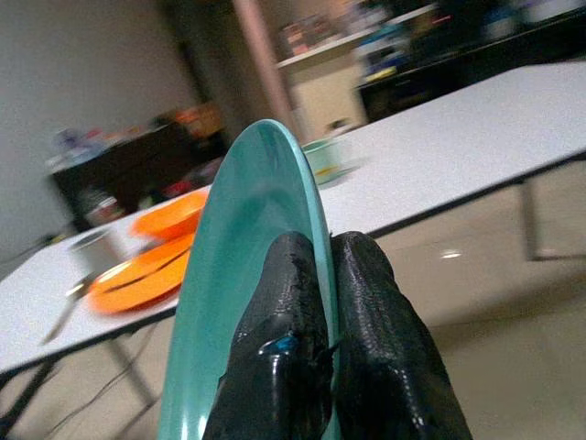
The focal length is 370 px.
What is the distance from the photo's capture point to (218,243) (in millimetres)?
217

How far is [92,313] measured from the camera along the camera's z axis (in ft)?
1.933

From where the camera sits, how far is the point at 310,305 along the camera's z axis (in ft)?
0.223

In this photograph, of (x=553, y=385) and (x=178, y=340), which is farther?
(x=553, y=385)

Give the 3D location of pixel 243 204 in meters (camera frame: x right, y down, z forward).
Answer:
(-0.025, -0.006, 0.195)

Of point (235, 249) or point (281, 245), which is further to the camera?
point (235, 249)

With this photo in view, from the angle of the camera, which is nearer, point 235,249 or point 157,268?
point 235,249

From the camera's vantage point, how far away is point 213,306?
0.731 ft

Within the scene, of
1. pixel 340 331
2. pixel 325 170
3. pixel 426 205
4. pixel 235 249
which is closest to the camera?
pixel 340 331

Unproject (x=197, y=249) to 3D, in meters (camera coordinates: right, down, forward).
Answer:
(-0.056, 0.021, 0.225)

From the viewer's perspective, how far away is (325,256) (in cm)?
7.9

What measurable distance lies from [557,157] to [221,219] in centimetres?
51.1

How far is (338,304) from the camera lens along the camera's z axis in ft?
0.239

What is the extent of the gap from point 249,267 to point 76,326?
492 millimetres

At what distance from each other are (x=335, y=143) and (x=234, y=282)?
0.583m

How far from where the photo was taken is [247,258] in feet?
0.674

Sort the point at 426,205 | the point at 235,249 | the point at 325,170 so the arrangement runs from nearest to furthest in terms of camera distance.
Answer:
the point at 235,249, the point at 426,205, the point at 325,170

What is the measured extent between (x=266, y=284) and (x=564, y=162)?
58.5 cm

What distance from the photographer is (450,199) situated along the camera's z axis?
0.512 metres

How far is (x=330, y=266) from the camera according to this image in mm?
79

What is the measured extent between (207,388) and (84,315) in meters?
0.475

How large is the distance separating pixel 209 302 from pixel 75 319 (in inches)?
18.98

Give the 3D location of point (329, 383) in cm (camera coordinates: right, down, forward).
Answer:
(0.7, 2.9, 6.5)
